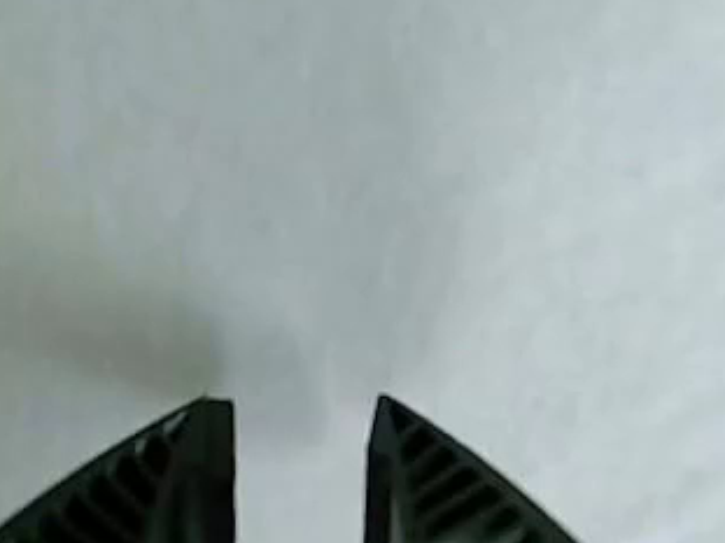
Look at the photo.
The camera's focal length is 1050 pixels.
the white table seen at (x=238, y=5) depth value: 5 in
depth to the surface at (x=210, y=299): 5 in
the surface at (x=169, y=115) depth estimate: 5 in
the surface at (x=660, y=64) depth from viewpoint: 5 in
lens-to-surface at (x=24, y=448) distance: 5 in
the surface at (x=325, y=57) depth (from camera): 5 in
